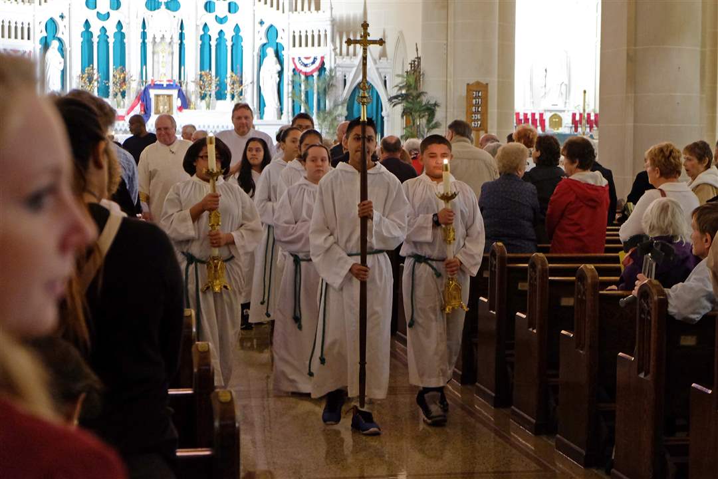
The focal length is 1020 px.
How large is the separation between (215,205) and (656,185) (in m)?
2.80

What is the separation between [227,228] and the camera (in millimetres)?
6102

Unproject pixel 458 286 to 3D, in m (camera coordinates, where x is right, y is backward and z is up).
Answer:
(0.59, -6.10, -0.28)

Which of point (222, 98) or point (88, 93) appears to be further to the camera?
point (222, 98)

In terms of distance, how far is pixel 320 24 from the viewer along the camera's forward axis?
2559 cm

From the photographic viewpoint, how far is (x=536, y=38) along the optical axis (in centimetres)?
2500

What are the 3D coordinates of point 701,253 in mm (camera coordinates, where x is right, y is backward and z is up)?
(1565, -4688, -65)

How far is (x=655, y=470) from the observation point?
4.66m

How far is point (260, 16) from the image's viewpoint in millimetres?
26531

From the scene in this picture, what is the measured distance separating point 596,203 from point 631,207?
140 cm

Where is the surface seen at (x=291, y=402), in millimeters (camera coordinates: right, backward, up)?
(-438, -6652, -1055)

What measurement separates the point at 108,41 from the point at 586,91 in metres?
12.3

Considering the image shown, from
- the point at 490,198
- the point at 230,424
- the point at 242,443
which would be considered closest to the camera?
the point at 230,424

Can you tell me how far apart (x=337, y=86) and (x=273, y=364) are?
18.0 m

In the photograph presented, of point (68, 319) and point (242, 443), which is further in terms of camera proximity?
point (242, 443)

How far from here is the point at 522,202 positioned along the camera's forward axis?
6773mm

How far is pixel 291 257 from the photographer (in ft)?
22.6

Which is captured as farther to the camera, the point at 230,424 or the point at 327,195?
the point at 327,195

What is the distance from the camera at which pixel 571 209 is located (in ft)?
22.8

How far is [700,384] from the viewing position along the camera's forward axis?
469 cm

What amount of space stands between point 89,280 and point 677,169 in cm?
511

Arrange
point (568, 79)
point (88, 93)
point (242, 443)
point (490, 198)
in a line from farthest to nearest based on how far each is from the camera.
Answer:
point (568, 79) > point (490, 198) > point (242, 443) > point (88, 93)

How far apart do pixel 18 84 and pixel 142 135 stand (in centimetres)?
1020
